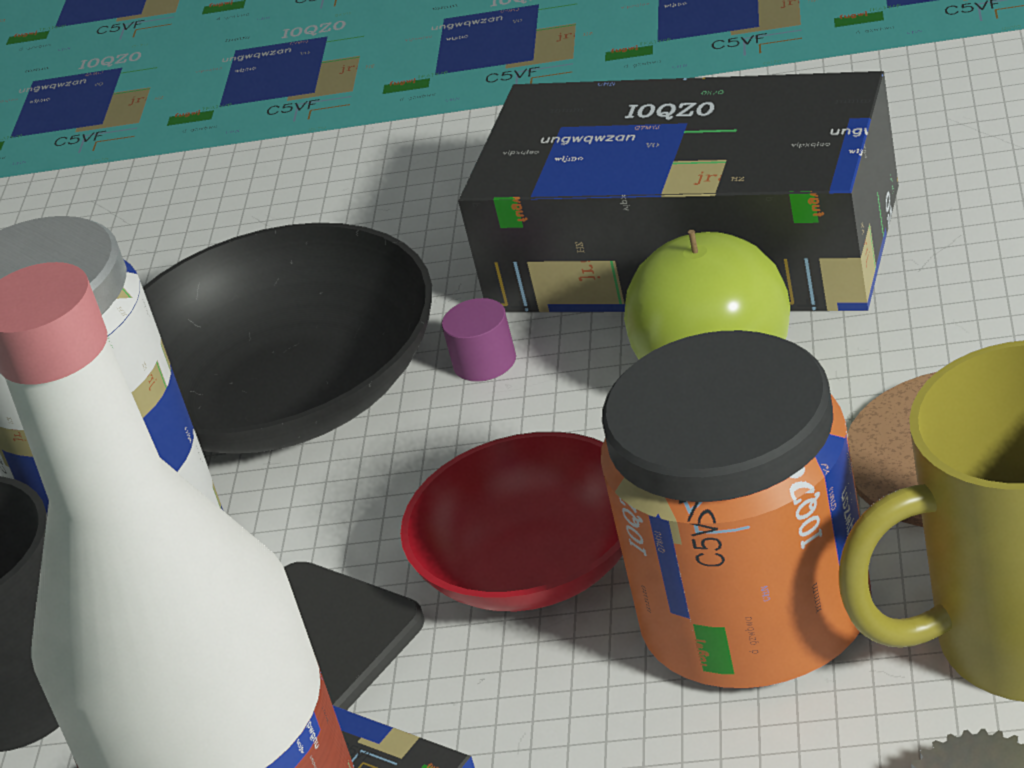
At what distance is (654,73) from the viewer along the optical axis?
2678mm

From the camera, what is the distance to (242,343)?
1.12 meters

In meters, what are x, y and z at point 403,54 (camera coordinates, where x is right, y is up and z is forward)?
(-0.125, 0.380, 2.825)

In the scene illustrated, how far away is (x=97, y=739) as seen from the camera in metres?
0.68

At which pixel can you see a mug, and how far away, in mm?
(959, 522), 820 mm

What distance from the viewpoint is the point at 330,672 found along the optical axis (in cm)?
93.1

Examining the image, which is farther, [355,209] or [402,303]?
[355,209]

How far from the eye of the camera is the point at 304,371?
3.594 ft

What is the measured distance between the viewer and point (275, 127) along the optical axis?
2.75 meters

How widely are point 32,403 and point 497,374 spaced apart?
1.473ft

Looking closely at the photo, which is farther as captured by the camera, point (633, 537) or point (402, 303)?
point (402, 303)

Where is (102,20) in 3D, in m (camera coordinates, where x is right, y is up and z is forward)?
(-0.510, 0.453, 3.048)

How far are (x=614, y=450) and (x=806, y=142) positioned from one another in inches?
10.01

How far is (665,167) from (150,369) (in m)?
0.25

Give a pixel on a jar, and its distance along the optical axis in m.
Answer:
[732, 506], 0.835 m

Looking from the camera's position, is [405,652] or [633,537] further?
[405,652]

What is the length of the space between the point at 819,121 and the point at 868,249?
60 mm

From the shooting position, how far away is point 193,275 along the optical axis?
3.689ft

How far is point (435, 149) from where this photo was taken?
4.035 feet
